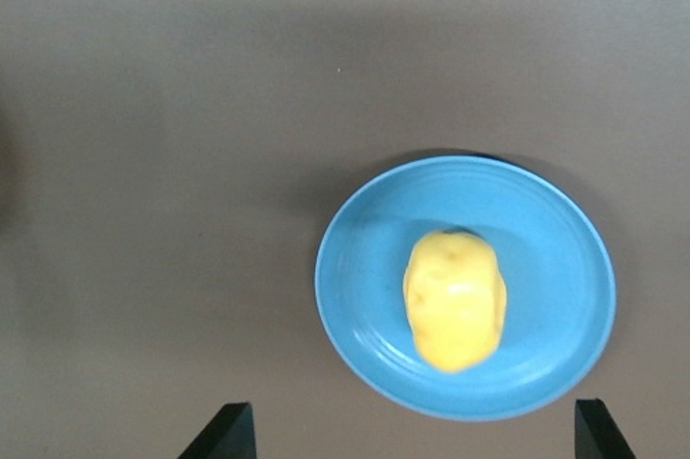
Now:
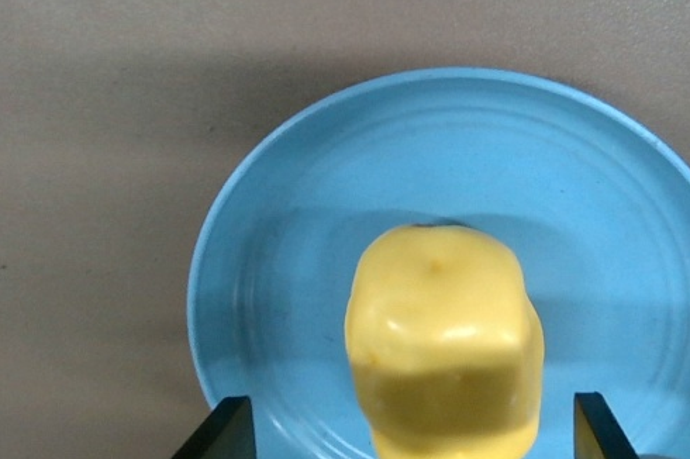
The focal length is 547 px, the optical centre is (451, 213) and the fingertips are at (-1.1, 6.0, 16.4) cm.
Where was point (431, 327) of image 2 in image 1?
[450, 284]
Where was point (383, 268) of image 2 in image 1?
[426, 253]
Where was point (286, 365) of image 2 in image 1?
[363, 302]
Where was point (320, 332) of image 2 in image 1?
[385, 284]
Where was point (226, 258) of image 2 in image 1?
[338, 241]
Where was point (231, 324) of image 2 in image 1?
[336, 277]
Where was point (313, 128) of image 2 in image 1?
[391, 179]
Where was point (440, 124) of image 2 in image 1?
[458, 176]
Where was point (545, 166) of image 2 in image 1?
[514, 203]
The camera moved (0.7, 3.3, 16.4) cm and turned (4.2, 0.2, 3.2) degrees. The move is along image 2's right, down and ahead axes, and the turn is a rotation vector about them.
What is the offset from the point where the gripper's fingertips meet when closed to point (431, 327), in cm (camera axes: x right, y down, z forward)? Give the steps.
Match in image 1: (450, 284)
Lens distortion: small
With the camera's turn undone = (450, 284) rotated by (-4.2, -0.2, -3.2) degrees = (453, 325)
Disparity in x = 453 - 431 = 22 px
Pixels from centre = 453 - 451 = 2 px
Depth = (focal length · move right - pixels from centre · move ahead) / disparity = (547 · 0.7 - 2 · 16.4) / 22 = (382.9 - 32.8) / 22 = 350.1 / 22 = 15.9 cm
Right of the camera = (x - centre x) · depth / focal length = (431 - 451) · 15.9 / 547 = -0.6 cm
Down from the camera = (y - centre y) · depth / focal length = (327 - 213) · 15.9 / 547 = 3.3 cm
From the fingertips = (right, down, depth) - fingertips = (-0.6, 3.3, 15.9) - (-1.1, 6.0, 16.4) = (0.5, -2.7, -0.5) cm
Between the fingers? no
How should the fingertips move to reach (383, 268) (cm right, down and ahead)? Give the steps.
Match in image 1: (426, 253)
Lens distortion: small
With the camera's turn undone = (426, 253) rotated by (-4.2, -0.2, -3.2) degrees = (427, 295)
Disparity in x = 427 - 383 = 44 px
Pixels from centre = 427 - 451 = -24 px
Depth = (focal length · move right - pixels from centre · move ahead) / disparity = (547 · 0.7 - (-24) · 16.4) / 44 = (382.9 - (-393.6)) / 44 = 776.5 / 44 = 17.6 cm
Right of the camera = (x - centre x) · depth / focal length = (383 - 451) · 17.6 / 547 = -2.2 cm
Down from the camera = (y - centre y) · depth / focal length = (268 - 213) · 17.6 / 547 = 1.8 cm
From the fingertips = (right, down, depth) - fingertips = (-2.2, 1.8, 17.6) - (-1.1, 6.0, 16.4) = (-1.1, -4.2, 1.2) cm
Between the fingers? no
